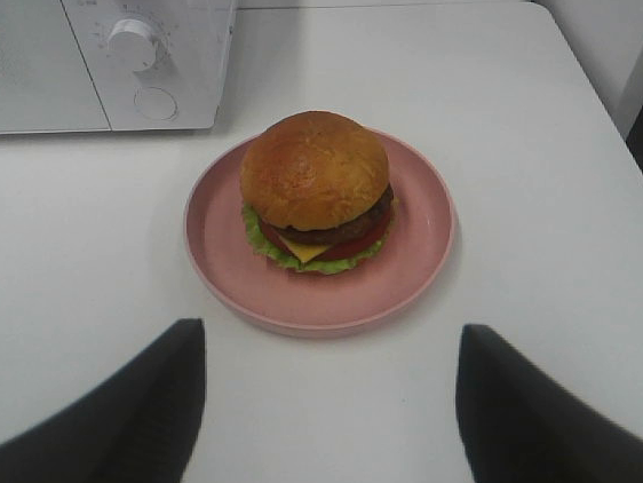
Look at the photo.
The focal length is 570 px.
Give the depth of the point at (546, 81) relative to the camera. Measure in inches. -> 22 in from the camera.
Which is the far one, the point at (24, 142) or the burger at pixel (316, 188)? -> The point at (24, 142).
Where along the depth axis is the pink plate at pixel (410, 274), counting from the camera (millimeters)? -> Depth: 419 mm.
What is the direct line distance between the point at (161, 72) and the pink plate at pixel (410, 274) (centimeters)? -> They're about 26 cm apart.
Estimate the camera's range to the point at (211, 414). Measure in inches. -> The camera is 14 in from the point at (211, 414).
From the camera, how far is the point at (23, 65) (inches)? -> Around 18 in.
